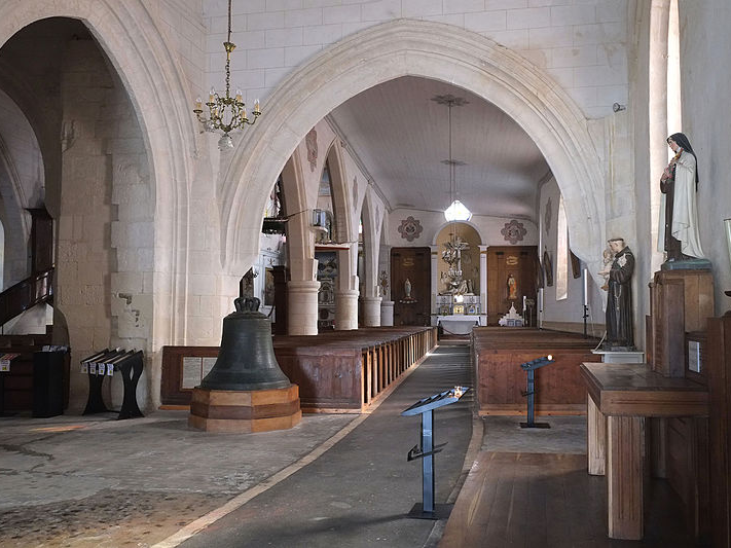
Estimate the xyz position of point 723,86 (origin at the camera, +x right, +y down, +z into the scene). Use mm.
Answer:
(1907, -997, 3693)

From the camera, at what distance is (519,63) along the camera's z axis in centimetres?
804

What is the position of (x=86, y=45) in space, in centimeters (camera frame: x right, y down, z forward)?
(-336, -275, 845)

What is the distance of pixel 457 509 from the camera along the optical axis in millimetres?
3561

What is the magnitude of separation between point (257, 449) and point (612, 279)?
3.68 m

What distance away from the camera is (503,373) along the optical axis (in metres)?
7.24

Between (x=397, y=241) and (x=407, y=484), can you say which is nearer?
(x=407, y=484)

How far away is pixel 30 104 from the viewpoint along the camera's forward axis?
29.6 ft

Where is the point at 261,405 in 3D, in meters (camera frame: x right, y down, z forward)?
(-0.98, 1.24, 6.58)

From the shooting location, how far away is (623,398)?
2916 millimetres

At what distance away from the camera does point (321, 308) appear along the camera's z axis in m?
22.6

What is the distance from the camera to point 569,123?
26.0 ft

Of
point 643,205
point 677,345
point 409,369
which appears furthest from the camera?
point 409,369

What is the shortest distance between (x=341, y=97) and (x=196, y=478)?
5.38 metres

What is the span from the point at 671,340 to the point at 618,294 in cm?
322

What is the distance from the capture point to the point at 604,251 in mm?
7593

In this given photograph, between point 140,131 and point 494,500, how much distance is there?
20.6ft

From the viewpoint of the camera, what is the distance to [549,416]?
7004 mm

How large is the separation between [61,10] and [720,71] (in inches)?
219

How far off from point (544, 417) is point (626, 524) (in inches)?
157

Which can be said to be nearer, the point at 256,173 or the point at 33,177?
the point at 256,173

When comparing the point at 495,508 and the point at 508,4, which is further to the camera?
the point at 508,4

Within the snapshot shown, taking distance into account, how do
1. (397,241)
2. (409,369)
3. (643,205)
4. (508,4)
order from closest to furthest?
(643,205)
(508,4)
(409,369)
(397,241)
